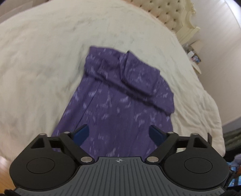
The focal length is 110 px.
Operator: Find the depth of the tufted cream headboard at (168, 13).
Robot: 113.8 cm
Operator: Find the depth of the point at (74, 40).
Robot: 39.9 cm
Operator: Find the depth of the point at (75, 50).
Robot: 38.6 cm
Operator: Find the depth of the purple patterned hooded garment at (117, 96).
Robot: 37.2 cm
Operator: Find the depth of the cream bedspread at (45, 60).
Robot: 28.9 cm
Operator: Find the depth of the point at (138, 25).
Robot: 87.0 cm
